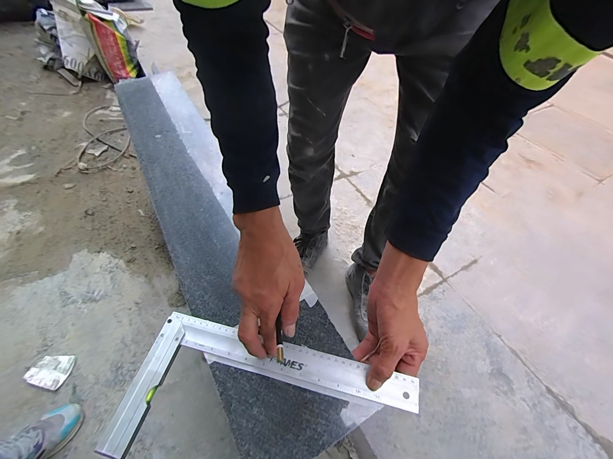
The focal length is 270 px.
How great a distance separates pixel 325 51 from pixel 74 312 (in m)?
1.187

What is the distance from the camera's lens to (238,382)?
35.5 cm

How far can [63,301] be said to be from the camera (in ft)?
3.307

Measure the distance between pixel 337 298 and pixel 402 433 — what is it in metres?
0.391

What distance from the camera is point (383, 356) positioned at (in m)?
0.331

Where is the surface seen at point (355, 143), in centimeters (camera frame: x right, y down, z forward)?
(26.5, -46.7, 146.9)

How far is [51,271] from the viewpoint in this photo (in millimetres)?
1092

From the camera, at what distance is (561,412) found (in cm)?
75.5

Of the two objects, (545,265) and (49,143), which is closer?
(545,265)

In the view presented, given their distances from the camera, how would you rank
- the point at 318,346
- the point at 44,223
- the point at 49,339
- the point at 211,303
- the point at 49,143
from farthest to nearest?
the point at 49,143 > the point at 44,223 > the point at 49,339 > the point at 211,303 > the point at 318,346

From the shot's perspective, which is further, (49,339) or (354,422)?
(49,339)

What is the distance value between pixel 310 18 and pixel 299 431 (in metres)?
0.617

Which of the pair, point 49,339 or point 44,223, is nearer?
point 49,339

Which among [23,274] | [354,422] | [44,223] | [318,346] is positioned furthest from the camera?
[44,223]

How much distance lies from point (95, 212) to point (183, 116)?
90.4cm

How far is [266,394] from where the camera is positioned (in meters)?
0.347

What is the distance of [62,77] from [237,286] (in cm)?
272.9

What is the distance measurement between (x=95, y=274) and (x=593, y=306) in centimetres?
198.0

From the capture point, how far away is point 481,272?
1027mm

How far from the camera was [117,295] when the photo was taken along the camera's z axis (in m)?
1.029

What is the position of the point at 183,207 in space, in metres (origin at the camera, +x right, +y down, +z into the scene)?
(-0.241, -0.044, 0.534)

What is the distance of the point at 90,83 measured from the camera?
6.485 ft

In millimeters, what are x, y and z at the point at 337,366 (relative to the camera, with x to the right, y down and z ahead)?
(41, 183, 361)
